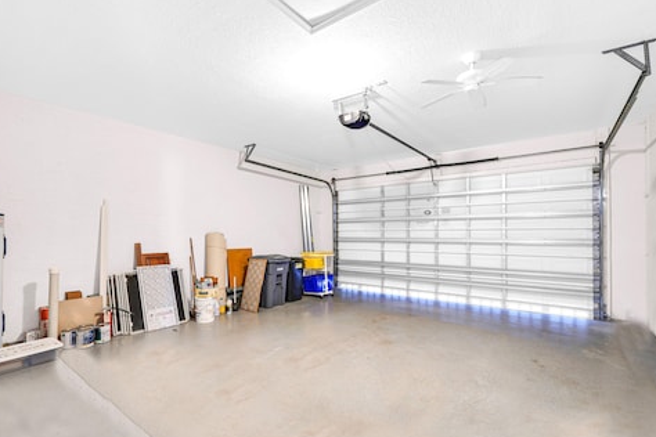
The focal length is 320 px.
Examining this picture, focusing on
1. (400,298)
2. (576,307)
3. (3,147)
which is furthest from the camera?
(400,298)

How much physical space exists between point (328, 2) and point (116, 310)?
13.0ft

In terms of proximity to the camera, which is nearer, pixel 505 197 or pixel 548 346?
pixel 548 346

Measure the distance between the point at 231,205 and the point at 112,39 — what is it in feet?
11.0

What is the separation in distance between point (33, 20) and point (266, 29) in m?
1.64

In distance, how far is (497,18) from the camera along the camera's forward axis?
2.32m

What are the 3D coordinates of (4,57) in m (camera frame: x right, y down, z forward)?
(-2.79, -1.39, 2.59)

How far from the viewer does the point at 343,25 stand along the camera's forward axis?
2.32 metres

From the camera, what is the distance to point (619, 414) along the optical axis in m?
2.28

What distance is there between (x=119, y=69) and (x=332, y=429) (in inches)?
137

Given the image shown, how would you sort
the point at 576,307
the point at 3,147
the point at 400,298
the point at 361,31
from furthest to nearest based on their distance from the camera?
the point at 400,298 → the point at 576,307 → the point at 3,147 → the point at 361,31

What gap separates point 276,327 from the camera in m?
4.10

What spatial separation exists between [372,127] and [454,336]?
2.91 meters

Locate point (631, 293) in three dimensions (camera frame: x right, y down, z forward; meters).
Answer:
(4.13, 1.03, 4.58)

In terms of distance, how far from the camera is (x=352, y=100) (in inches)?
143

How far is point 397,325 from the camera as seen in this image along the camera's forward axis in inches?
168

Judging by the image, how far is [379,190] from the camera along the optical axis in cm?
684

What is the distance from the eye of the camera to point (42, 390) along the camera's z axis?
7.64 feet

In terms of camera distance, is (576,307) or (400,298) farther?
(400,298)

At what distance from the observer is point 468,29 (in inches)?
95.7

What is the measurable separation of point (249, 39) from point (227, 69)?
56 centimetres

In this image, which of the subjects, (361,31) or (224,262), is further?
(224,262)

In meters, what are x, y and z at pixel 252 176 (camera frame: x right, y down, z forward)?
(-1.46, -0.80, 5.96)
